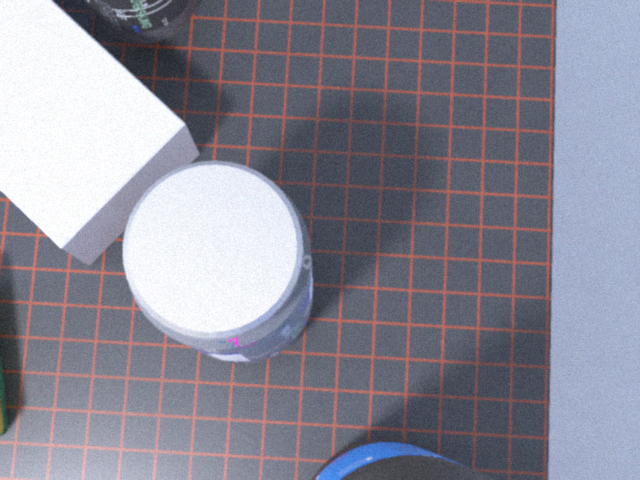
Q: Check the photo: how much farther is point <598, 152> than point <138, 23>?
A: 69.4 cm
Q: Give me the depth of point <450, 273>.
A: 46.4 cm
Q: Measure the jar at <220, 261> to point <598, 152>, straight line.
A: 90.8 cm
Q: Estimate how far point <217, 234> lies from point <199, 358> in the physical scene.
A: 14.5 cm
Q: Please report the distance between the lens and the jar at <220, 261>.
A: 32.4 cm
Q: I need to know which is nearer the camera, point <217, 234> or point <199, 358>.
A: point <217, 234>
